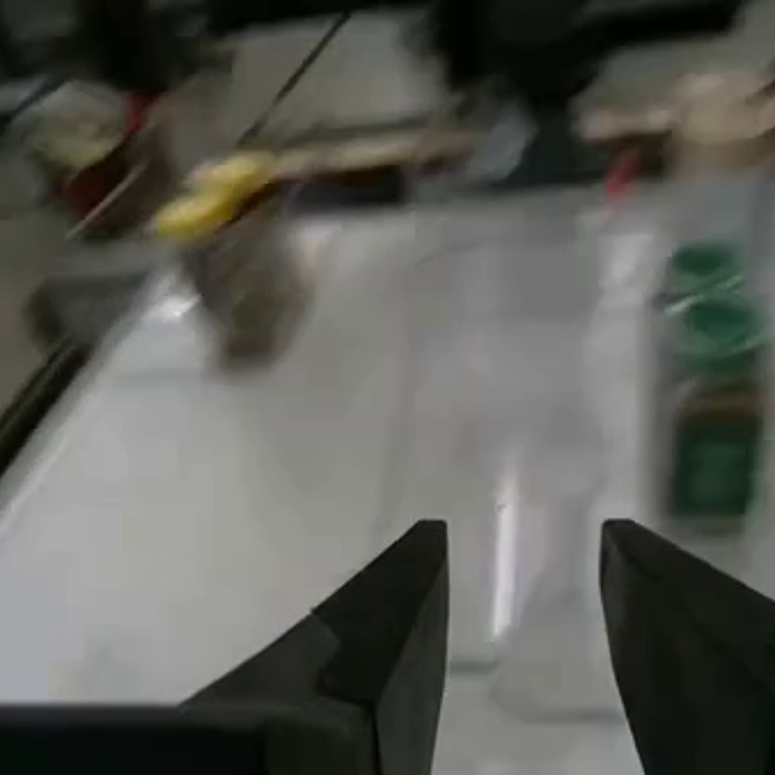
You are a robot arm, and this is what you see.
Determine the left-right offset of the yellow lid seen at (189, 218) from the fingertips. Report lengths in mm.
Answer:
Probably 186 millimeters left.
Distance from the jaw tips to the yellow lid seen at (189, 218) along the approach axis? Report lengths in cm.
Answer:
39.7 centimeters along the approach axis.
